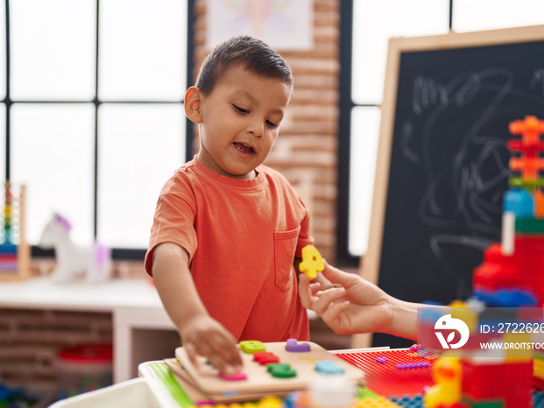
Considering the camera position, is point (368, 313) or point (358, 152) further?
point (358, 152)

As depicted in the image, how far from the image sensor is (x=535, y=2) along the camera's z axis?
2339 mm

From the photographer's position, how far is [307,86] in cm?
236

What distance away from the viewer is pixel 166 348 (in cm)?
221

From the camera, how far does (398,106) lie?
192cm

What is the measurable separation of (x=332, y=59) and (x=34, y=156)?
58.6 inches

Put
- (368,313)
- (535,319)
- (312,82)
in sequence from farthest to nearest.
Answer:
(312,82) → (368,313) → (535,319)

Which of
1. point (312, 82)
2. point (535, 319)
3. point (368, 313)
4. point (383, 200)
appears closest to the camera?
point (535, 319)

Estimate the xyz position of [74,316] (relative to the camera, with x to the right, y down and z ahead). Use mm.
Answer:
(-890, 508, 2538)

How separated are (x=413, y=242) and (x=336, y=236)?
2.16 feet

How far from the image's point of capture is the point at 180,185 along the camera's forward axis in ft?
3.13

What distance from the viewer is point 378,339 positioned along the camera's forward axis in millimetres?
1824

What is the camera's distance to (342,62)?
240 centimetres

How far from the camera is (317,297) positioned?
2.92ft

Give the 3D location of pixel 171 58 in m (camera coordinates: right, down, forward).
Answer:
(-0.47, -0.67, 2.59)

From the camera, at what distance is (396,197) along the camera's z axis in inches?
74.1

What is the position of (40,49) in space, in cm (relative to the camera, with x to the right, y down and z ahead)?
(-110, -74, 268)

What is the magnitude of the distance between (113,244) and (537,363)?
7.24 feet

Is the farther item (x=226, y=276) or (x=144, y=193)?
(x=144, y=193)

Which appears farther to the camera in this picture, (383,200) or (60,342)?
(60,342)

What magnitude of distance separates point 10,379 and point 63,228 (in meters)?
0.82

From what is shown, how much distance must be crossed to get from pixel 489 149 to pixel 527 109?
166mm

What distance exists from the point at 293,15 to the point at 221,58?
1.43 meters
